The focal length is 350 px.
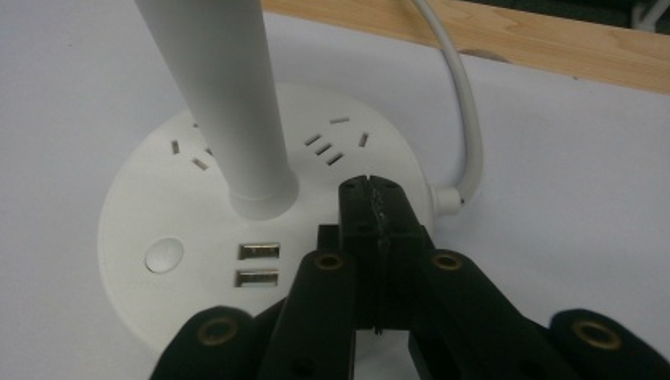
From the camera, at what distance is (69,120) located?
18.4cm

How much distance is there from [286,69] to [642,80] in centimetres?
23.1

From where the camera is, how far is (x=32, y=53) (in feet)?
0.710

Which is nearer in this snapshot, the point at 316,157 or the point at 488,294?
the point at 488,294

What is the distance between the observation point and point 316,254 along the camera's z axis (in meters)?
0.075

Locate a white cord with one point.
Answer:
(466, 118)

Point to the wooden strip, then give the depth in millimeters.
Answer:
(506, 34), 255 millimeters

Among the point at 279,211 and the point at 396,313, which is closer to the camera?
the point at 396,313

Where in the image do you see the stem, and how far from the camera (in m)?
[219,95], 0.076 m

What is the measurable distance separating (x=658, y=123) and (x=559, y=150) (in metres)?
0.059

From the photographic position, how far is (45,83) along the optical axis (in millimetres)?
200

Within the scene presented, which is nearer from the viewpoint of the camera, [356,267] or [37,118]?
[356,267]

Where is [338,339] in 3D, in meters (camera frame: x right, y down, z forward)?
(0.001, 0.023, 0.053)

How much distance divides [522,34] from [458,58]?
0.096 m

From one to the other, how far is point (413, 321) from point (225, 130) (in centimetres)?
6.3

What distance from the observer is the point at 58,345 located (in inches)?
4.83

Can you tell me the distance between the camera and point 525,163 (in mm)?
165

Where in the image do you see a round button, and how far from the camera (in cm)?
(165, 256), 11.0 cm

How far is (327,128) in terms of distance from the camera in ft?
0.451

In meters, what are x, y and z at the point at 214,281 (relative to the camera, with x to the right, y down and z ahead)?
(-0.037, 0.028, 0.105)

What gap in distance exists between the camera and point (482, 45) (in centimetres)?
24.9
